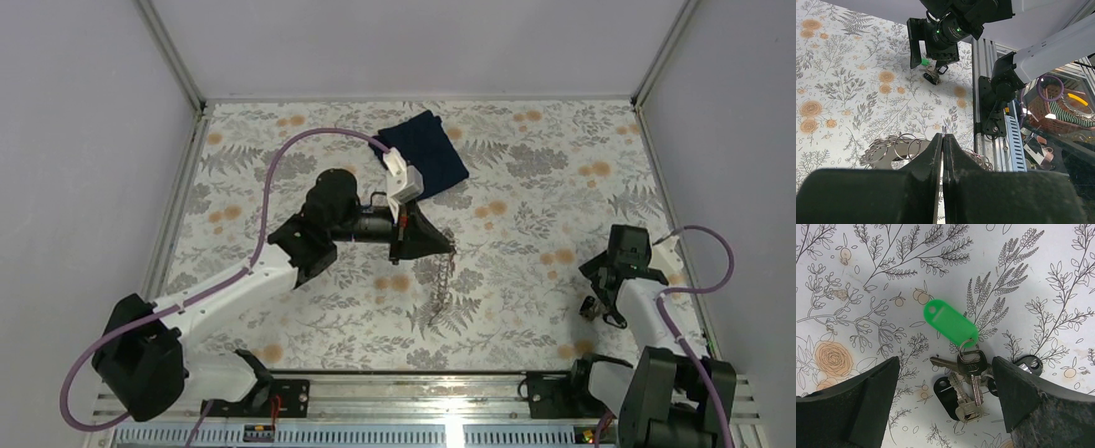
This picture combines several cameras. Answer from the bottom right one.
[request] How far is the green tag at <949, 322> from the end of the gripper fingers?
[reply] roughly 0.031m
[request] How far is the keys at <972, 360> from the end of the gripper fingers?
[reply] roughly 0.022m
